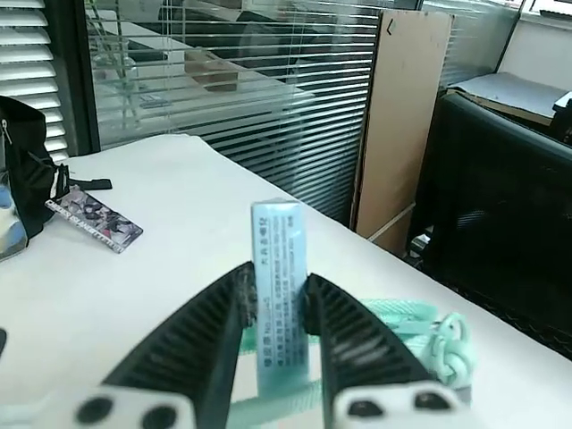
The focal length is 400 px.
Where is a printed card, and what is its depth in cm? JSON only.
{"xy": [95, 220], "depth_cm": 47.0}
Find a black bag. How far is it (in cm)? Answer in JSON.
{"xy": [22, 178], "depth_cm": 41.2}
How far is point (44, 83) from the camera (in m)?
0.572
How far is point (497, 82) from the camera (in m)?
1.525
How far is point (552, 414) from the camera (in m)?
0.365
